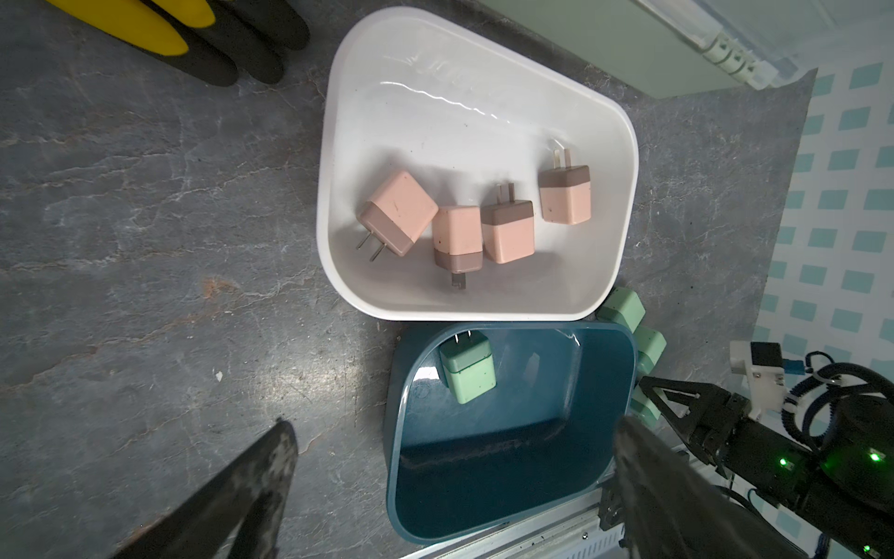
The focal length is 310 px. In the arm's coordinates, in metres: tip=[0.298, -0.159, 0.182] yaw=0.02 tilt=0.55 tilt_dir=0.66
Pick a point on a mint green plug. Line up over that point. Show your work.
Mint green plug: at (622, 309)
Spot straight below the gripper: (353, 310)
Gap right in the image ≈ 0.283 m
Gap up in the image ≈ -0.028 m
Image right, in the arm's axes = (cos(yaw), sin(yaw)) = (cos(0.02), sin(0.02)) = (1.000, 0.020)
Image up, in the arm's axes = (-sin(yaw), cos(yaw)) = (-0.020, 1.000)
Move = gap right × image right + gap up × image up = 0.283 × (1.000, 0.020) + (-0.028) × (-0.020, 1.000) = (0.284, -0.022) m
Goal = tip + move = (0.298, -0.159) + (0.284, -0.022) = (0.582, -0.181) m
Length of the move = √(0.284² + (-0.022)²) = 0.285 m
Lined up before moving (within 0.02 m)? 0.285 ≥ 0.02, so no
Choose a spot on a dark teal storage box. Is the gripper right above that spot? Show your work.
Dark teal storage box: at (489, 460)
Spot straight below the gripper: (353, 310)
Gap right in the image ≈ 0.120 m
Gap up in the image ≈ -0.155 m
Image right, in the arm's axes = (cos(yaw), sin(yaw)) = (cos(0.02), sin(0.02)) = (1.000, 0.020)
Image up, in the arm's axes = (-sin(yaw), cos(yaw)) = (-0.020, 1.000)
Move = gap right × image right + gap up × image up = 0.120 × (1.000, 0.020) + (-0.155) × (-0.020, 1.000) = (0.123, -0.153) m
Goal = tip + move = (0.298, -0.159) + (0.123, -0.153) = (0.421, -0.312) m
Length of the move = √(0.123² + (-0.153)²) = 0.196 m
Lined up (within 0.02 m)? 0.196 ≥ 0.02, so no
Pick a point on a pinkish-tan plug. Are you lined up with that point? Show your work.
Pinkish-tan plug: at (398, 212)
Spot straight below the gripper: (353, 310)
Gap right in the image ≈ 0.029 m
Gap up in the image ≈ 0.070 m
Image right, in the arm's axes = (cos(yaw), sin(yaw)) = (cos(0.02), sin(0.02)) = (1.000, 0.020)
Image up, in the arm's axes = (-sin(yaw), cos(yaw)) = (-0.020, 1.000)
Move = gap right × image right + gap up × image up = 0.029 × (1.000, 0.020) + 0.070 × (-0.020, 1.000) = (0.028, 0.071) m
Goal = tip + move = (0.298, -0.159) + (0.028, 0.071) = (0.326, -0.088) m
Length of the move = √(0.028² + 0.071²) = 0.076 m
Lined up (within 0.02 m)? 0.076 ≥ 0.02, so no
